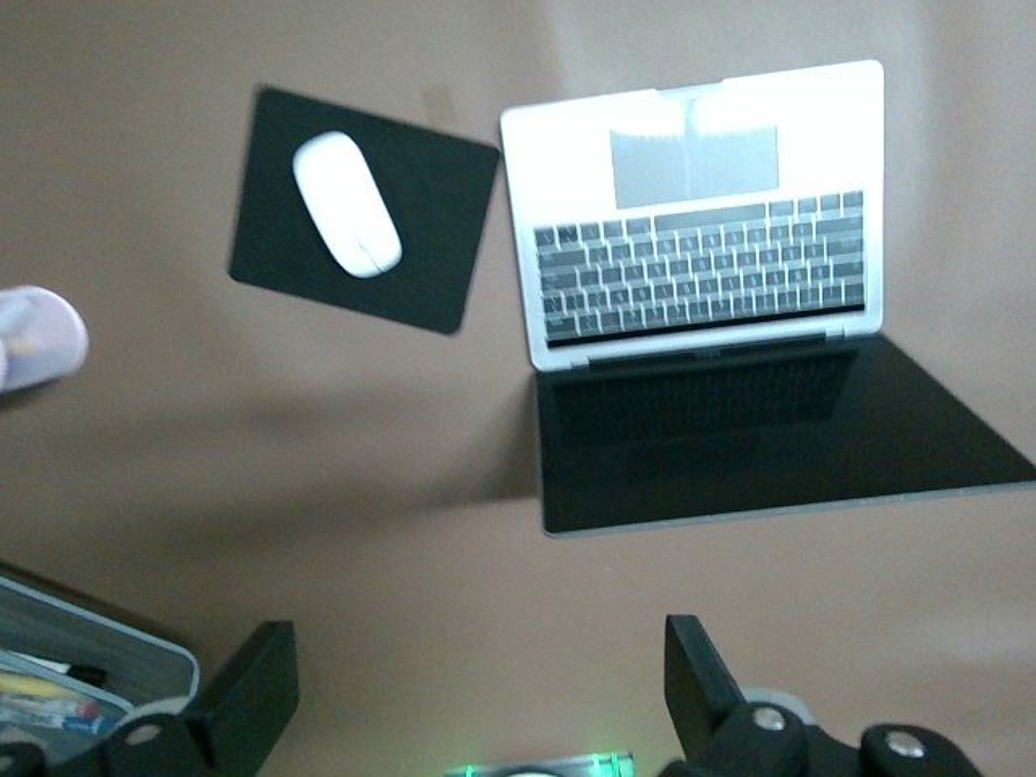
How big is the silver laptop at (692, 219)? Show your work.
True size ≈ 29.9 cm
Edge pixels: (517, 242), (881, 195)
Apparent size = √((881 − 517)² + (242 − 195)²) = 367 px
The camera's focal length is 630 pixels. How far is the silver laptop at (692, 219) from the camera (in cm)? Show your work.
Distance from the camera = focal length × true size / apparent size = 630 × 29.9 / 367 = 51.3 cm
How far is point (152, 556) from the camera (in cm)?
59.8
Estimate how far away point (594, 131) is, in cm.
49.9
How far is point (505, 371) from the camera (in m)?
0.55
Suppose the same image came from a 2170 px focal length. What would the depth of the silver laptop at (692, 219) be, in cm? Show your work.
Distance from the camera = focal length × true size / apparent size = 2170 × 29.9 / 367 = 176.8 cm
